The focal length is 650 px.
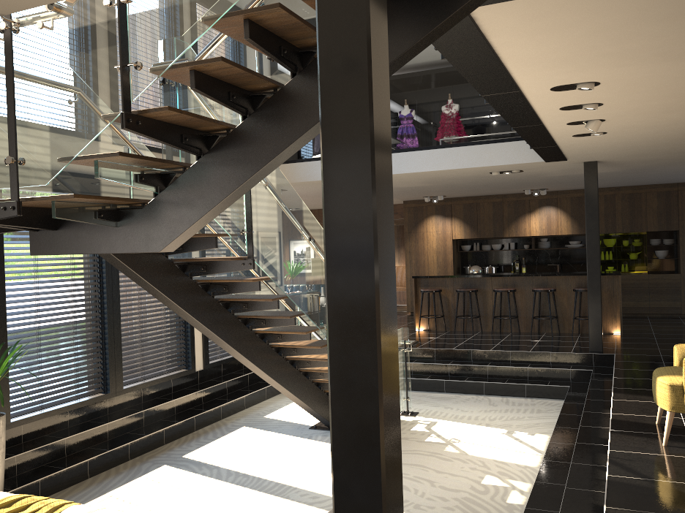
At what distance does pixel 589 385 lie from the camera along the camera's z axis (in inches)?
311

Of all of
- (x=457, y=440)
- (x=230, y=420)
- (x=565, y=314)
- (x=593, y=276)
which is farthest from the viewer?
(x=565, y=314)

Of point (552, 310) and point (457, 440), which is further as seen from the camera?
point (552, 310)

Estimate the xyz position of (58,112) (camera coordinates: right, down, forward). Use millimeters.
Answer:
(-1350, -682, 3056)

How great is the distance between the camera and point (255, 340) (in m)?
5.94

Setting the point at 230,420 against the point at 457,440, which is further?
the point at 230,420

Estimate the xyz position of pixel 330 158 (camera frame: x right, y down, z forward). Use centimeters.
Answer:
(-4, -30, 200)

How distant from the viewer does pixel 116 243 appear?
3.57 metres

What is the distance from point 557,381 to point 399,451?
7.55m

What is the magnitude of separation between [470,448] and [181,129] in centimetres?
490

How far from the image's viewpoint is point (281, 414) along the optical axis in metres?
8.39

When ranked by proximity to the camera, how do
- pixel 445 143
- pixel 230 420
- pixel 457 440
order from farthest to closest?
pixel 445 143 → pixel 230 420 → pixel 457 440

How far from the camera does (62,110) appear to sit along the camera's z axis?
3047 mm

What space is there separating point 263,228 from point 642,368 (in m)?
5.33

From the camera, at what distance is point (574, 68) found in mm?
4293

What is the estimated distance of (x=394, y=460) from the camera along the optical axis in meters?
2.05

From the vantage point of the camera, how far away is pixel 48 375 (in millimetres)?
6496

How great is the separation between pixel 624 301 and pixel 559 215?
2.21m

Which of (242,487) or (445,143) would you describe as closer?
(242,487)

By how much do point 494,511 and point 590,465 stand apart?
826mm

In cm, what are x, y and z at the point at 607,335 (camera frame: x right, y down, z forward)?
(438, 131, 1080)

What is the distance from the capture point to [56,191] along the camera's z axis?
458cm

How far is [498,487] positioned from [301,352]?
2152 millimetres
